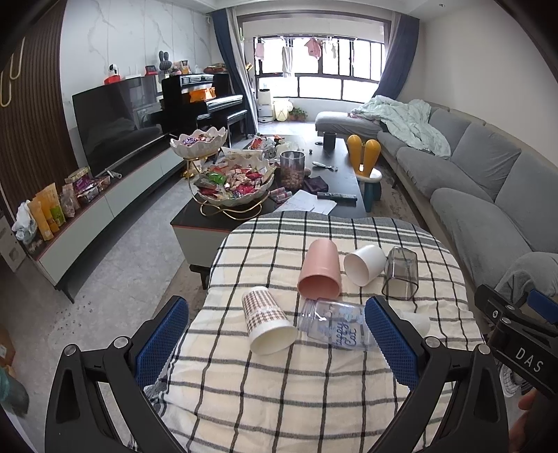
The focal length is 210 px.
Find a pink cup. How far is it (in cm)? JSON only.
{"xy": [320, 273], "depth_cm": 32.9}
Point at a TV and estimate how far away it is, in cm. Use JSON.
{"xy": [119, 117], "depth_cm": 128.5}
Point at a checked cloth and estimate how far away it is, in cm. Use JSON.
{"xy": [313, 395], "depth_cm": 24.1}
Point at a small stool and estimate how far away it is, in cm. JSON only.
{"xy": [372, 187], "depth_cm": 135.7}
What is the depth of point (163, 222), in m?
1.43
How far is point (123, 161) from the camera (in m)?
1.45
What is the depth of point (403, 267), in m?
0.35
